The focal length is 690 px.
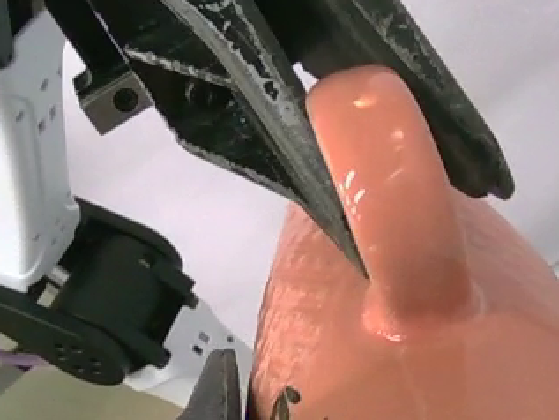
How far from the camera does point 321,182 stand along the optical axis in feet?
0.358

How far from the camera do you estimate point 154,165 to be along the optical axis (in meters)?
0.749

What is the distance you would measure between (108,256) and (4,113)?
0.146m

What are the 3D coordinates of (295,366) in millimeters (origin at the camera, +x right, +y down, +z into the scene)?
(2, 25, 107)

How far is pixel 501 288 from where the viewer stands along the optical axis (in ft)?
0.348

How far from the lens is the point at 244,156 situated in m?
0.142

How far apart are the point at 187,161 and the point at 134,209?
0.297 ft

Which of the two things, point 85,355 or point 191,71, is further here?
point 85,355

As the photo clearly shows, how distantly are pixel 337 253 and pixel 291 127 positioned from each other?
26 millimetres

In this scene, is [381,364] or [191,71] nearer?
[381,364]

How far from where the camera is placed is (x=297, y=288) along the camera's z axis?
0.124 m

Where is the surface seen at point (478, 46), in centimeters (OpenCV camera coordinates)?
(19.0, -15.4, 66.9)

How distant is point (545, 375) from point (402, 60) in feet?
0.161

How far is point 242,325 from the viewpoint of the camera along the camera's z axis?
2.866 ft

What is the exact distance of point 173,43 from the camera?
14.6 cm

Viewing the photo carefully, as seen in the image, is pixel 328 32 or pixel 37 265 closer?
pixel 328 32

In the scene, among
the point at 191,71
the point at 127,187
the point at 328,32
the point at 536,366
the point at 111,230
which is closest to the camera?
the point at 536,366

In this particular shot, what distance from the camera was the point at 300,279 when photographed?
0.411 ft

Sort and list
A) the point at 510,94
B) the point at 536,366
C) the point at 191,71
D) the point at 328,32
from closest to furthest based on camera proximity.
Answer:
the point at 536,366
the point at 328,32
the point at 191,71
the point at 510,94

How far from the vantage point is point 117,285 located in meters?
0.427

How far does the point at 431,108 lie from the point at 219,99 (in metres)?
0.061

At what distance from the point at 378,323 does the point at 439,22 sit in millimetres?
605

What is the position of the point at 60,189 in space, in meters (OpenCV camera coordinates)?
(-0.119, -0.010, 0.385)
